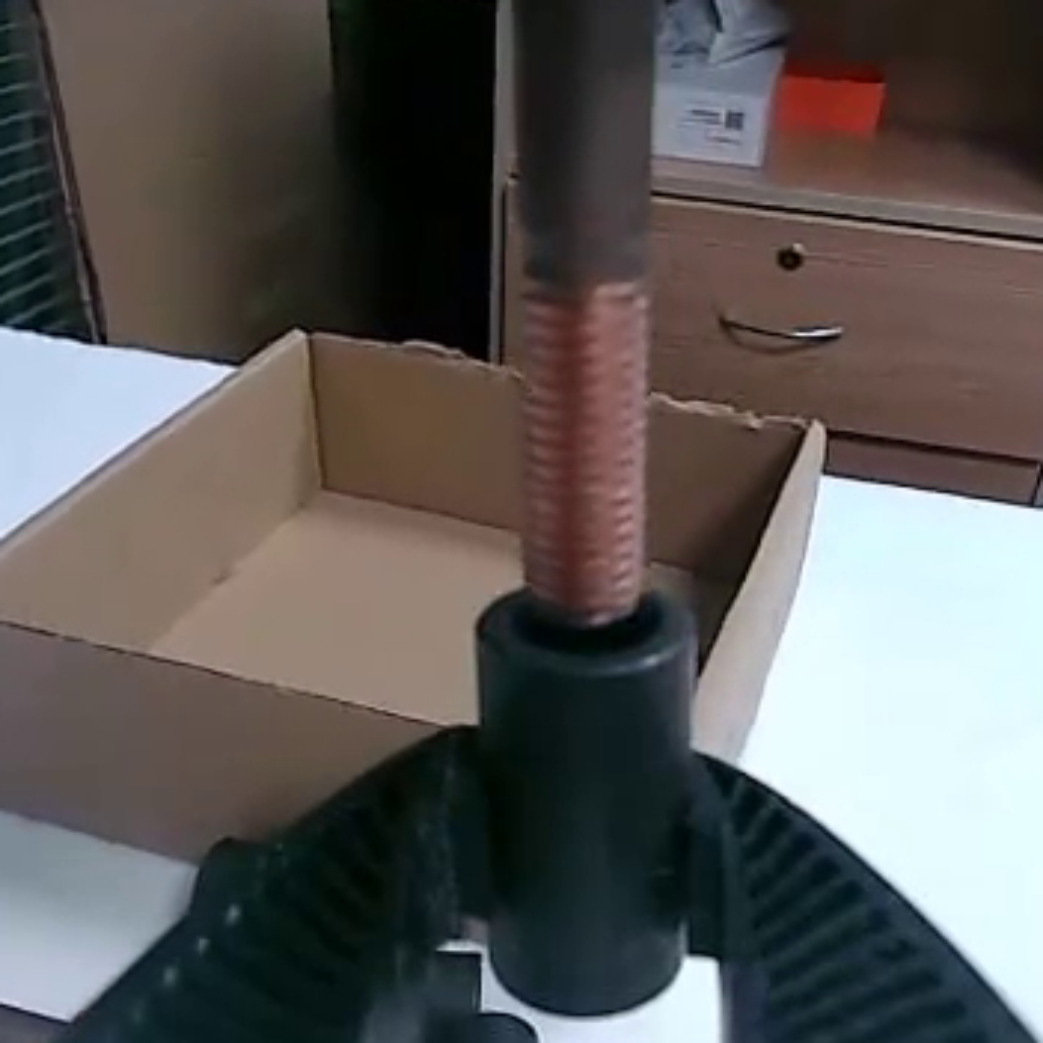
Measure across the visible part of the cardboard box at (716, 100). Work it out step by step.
Real span ≈ 9.0 cm
Endpoints: (711, 163), (720, 65)
Span in pixels = sqrt((720 - 711)^2 + (163 - 65)^2) = 98 px
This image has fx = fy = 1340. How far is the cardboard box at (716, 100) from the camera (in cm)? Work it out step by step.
Distance = focal length * real span / span in pixels = 1340 * 9.0 / 98 = 123.1 cm
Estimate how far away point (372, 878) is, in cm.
10.8
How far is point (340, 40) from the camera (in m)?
1.56
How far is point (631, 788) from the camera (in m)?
0.12
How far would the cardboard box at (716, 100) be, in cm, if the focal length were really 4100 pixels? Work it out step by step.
Distance = focal length * real span / span in pixels = 4100 * 9.0 / 98 = 376.5 cm
